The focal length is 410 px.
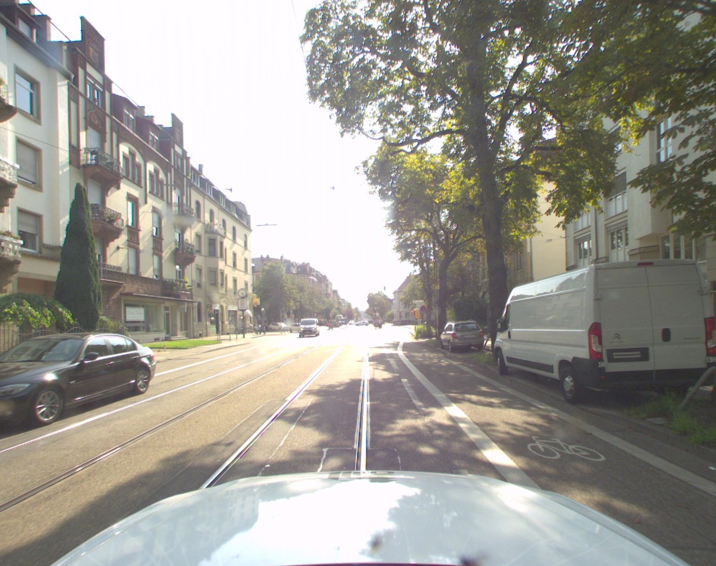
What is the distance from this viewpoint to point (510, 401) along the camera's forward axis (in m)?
7.56

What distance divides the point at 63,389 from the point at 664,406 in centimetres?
950

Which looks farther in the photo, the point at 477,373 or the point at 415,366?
the point at 415,366

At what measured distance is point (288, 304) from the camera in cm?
7936

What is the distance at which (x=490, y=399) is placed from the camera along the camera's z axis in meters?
7.78

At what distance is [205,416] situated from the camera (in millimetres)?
6399

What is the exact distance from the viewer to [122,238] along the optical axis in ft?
94.8

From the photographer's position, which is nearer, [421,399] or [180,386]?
[421,399]

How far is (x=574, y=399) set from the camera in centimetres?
730

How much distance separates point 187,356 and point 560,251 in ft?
107

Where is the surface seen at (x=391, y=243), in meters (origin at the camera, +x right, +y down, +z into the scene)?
(2.88, -3.33, 35.62)

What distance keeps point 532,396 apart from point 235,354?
1637cm

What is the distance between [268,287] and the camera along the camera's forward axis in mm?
75464

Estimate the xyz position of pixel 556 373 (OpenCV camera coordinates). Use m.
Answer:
(3.96, 1.80, 8.00)

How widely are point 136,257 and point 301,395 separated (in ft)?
90.4

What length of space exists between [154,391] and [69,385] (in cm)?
256

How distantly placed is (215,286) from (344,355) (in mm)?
29846

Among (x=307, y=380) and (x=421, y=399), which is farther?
(x=307, y=380)

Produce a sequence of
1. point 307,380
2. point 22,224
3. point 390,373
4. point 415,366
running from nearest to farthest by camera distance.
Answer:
point 307,380, point 390,373, point 415,366, point 22,224

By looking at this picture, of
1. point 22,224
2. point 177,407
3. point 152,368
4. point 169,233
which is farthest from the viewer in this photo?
point 169,233

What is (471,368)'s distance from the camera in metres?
13.2

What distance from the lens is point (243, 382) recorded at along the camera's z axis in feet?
33.8

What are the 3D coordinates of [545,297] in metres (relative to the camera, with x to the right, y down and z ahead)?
(3.93, 0.32, 8.55)
